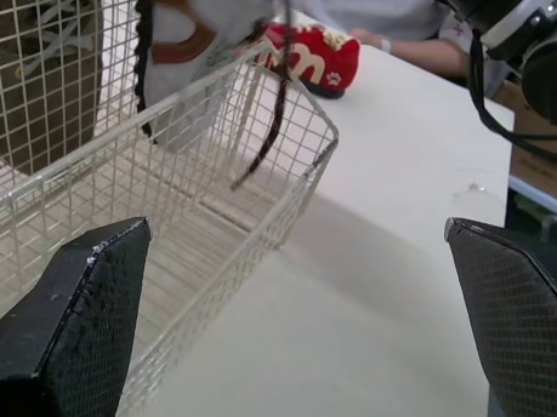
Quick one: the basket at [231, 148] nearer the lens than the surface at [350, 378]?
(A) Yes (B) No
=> B
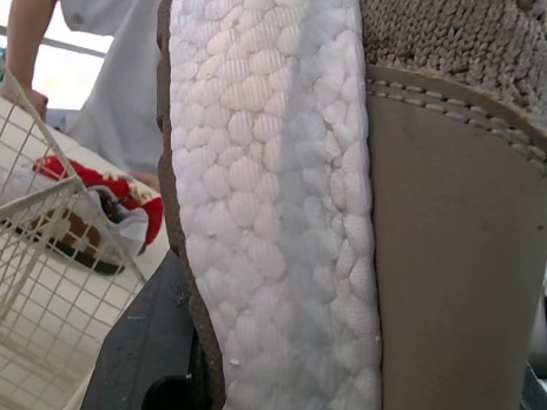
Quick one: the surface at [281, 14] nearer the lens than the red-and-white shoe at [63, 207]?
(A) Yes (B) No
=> A
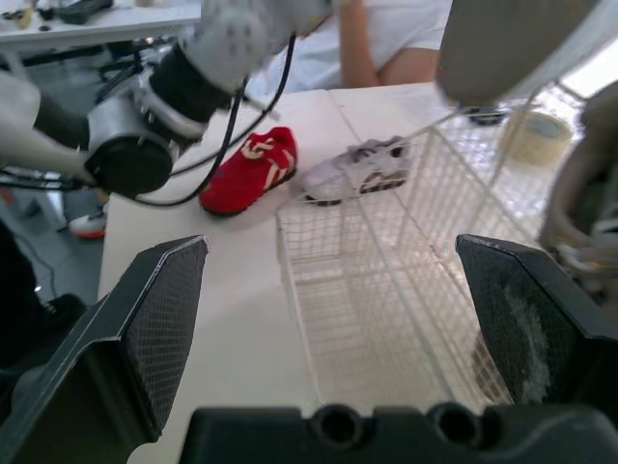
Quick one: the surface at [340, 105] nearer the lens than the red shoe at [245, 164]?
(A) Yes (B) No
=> B
